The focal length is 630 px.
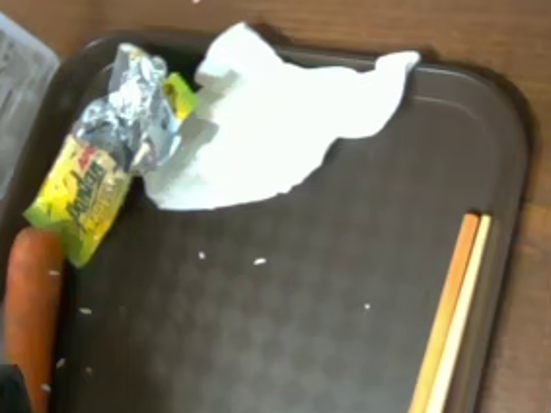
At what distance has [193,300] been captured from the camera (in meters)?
0.353

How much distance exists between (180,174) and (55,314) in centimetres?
10.7

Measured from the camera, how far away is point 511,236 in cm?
29.0

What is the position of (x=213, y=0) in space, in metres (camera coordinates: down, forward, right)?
(-0.132, 0.408, -0.039)

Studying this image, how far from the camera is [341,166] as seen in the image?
0.338 metres

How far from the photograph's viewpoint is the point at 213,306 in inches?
13.69

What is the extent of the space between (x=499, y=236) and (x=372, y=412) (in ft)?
0.337

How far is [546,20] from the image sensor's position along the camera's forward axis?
316 mm

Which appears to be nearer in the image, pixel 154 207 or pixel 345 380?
pixel 345 380

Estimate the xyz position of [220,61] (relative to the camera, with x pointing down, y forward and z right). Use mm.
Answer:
(-82, 360, -30)

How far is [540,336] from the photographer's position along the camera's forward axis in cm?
27.8

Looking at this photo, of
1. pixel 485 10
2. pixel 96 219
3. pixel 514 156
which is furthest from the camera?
pixel 96 219

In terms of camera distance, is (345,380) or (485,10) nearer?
(345,380)

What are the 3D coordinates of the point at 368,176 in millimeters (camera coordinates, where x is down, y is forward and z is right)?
(-16, 331, 50)

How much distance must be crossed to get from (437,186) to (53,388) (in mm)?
242

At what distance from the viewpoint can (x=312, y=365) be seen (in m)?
0.317

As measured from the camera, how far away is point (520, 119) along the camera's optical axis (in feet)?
0.991

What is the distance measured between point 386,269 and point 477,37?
13.5 cm

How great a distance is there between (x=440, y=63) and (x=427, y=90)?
1.8 centimetres

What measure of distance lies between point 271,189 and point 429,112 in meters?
0.094

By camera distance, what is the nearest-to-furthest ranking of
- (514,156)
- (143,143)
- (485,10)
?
(514,156) < (485,10) < (143,143)

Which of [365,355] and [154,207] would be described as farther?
[154,207]

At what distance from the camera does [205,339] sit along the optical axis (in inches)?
13.57
